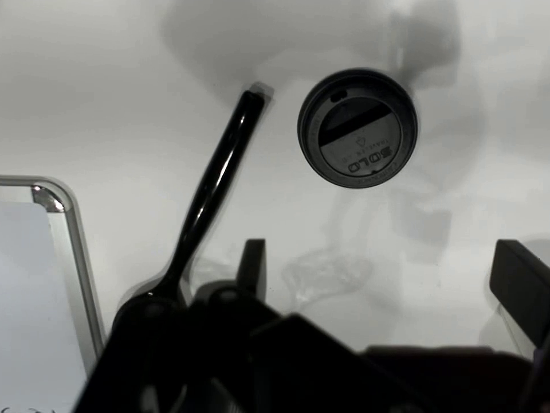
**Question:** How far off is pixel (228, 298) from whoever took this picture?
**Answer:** The depth is 11.4 cm.

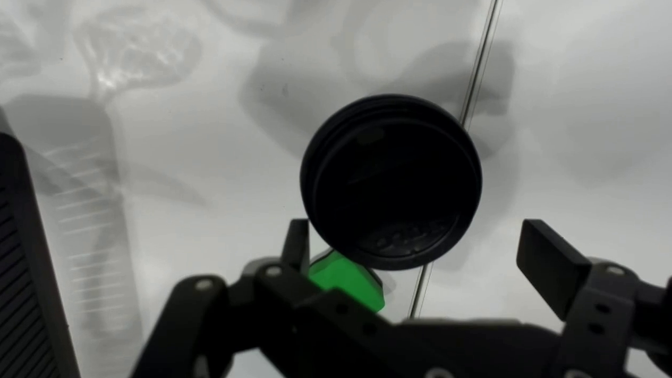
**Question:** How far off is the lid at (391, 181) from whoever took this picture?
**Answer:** The depth is 16.0 cm.

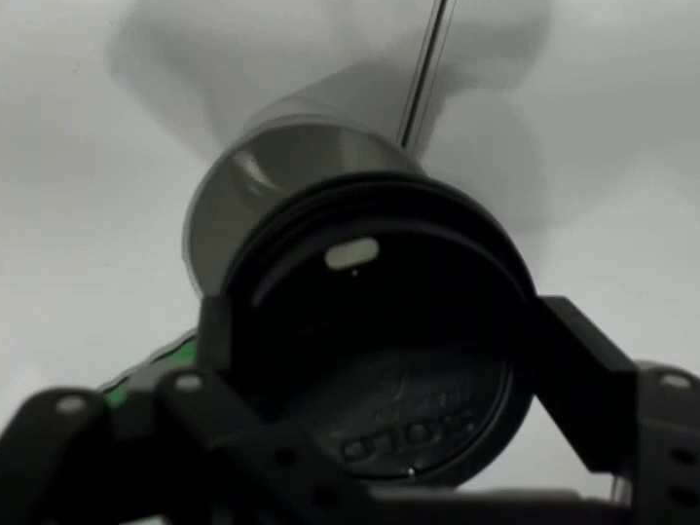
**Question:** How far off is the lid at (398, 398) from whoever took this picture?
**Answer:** The depth is 17.0 cm.

